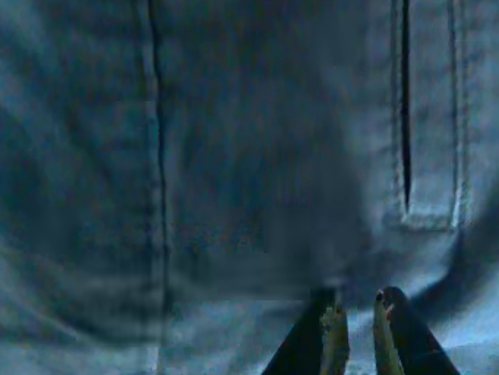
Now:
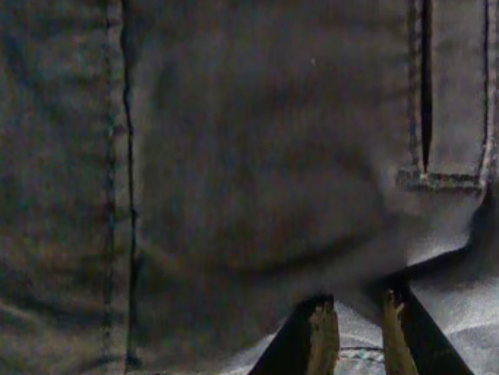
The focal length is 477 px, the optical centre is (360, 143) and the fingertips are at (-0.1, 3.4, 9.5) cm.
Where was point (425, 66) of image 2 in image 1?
[405, 127]
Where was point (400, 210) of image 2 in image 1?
[386, 246]
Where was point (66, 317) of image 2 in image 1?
[111, 337]
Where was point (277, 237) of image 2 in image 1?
[284, 271]
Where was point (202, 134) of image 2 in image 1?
[221, 186]
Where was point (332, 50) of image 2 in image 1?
[328, 114]
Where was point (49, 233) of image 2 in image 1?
[101, 269]
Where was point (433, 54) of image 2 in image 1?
[412, 118]
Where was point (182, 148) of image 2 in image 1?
[205, 199]
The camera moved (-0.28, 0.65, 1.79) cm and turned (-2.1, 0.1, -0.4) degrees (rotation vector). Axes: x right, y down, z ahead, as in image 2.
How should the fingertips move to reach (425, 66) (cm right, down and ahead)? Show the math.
In image 1: (405, 127)
Lens distortion: small
Corrected for the turn = (405, 127) rotated by (2.1, -0.1, 0.4) degrees = (404, 110)
Parallax in y = 110 - 66 = 44 px
Pixels from centre = 110 - 143 = -33 px
Depth = (focal length × move down - pixels from centre × move ahead) / parallax = (477 × 0.65 - (-33) × 1.79) / 44 = (310.05 - (-59.07)) / 44 = 369.12 / 44 = 8.4 cm
Right of the camera = (x - centre x) × depth / focal length = (425 - 360) × 8.4 / 477 = 1.1 cm
Down from the camera = (y - centre y) × depth / focal length = (66 - 143) × 8.4 / 477 = -1.4 cm
From the fingertips = (right, down, depth) - fingertips = (1.1, -1.4, 8.4) - (-0.1, 3.4, 9.5) = (1.2, -4.8, -1.1) cm
Between the fingers? no
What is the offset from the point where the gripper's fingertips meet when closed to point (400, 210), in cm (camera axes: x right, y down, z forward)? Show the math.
In image 1: (386, 246)
Lens distortion: small
Corrected for the turn = (386, 246) rotated by (2.1, -0.1, 0.4) degrees = (384, 228)
Parallax in y = 228 - 210 = 18 px
Pixels from centre = 228 - 143 = 85 px
Depth = (focal length × move down - pixels from centre × move ahead) / parallax = (477 × 0.65 - 85 × 1.79) / 18 = (310.05 - 152.15) / 18 = 157.9 / 18 = 8.8 cm
Right of the camera = (x - centre x) × depth / focal length = (400 - 360) × 8.8 / 477 = 0.7 cm
Down from the camera = (y - centre y) × depth / focal length = (210 - 143) × 8.8 / 477 = 1.2 cm
From the fingertips = (right, down, depth) - fingertips = (0.7, 1.2, 8.8) - (-0.1, 3.4, 9.5) = (0.8, -2.2, -0.7) cm
Between the fingers? no
